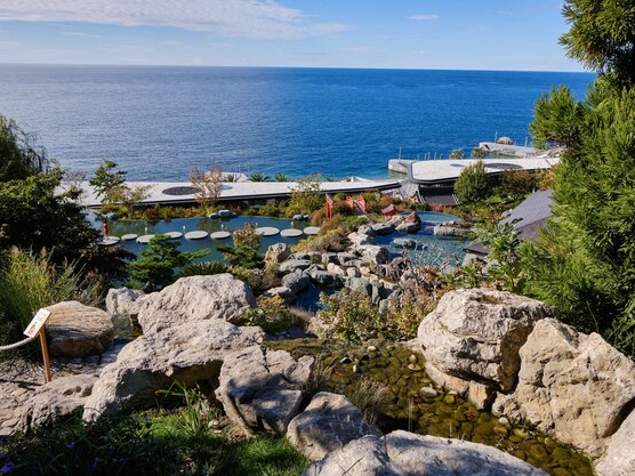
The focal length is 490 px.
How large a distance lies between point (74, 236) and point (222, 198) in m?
16.7

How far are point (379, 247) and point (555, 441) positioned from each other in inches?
470

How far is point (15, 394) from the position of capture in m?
5.48

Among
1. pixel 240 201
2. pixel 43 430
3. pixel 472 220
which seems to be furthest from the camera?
pixel 240 201

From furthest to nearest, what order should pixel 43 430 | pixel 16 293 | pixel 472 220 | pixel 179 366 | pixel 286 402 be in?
1. pixel 472 220
2. pixel 16 293
3. pixel 179 366
4. pixel 286 402
5. pixel 43 430

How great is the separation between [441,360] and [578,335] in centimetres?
115

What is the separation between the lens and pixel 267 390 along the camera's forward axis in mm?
4111

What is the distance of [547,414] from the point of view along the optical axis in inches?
156

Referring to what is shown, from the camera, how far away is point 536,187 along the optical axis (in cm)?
2858

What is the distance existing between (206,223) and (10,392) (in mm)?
18436

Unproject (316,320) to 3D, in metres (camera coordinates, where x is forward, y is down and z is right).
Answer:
(8.79, 1.48, -0.01)

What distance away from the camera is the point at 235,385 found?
4205mm

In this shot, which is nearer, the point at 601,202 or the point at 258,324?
the point at 601,202

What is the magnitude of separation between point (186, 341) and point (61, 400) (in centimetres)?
125

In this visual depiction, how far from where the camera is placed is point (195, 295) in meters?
7.62

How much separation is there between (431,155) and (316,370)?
250 feet

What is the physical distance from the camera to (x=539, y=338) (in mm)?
3884

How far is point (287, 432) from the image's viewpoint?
3.78m

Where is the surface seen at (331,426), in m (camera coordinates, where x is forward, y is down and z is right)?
(3.62, 1.40, 0.11)

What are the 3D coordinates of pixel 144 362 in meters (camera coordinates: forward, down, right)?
(4.65, 1.18, -1.64)

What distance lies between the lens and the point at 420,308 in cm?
677

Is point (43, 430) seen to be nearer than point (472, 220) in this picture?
Yes

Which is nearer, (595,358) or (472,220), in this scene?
(595,358)
